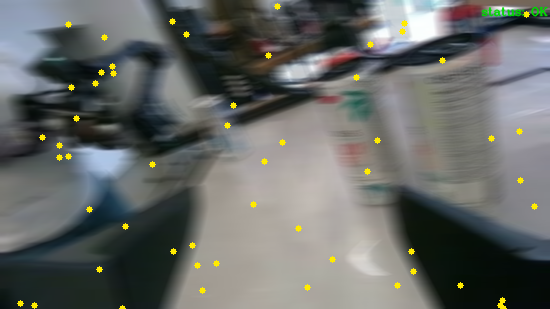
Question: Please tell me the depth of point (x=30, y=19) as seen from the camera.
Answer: 114 inches.

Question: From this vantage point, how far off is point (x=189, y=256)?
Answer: 16 inches.

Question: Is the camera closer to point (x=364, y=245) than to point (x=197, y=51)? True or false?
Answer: True.

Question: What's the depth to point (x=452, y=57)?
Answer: 8 inches.

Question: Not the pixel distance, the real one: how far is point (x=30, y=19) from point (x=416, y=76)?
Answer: 159 inches.

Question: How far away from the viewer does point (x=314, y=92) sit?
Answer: 30 inches.

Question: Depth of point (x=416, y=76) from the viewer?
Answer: 8 inches.

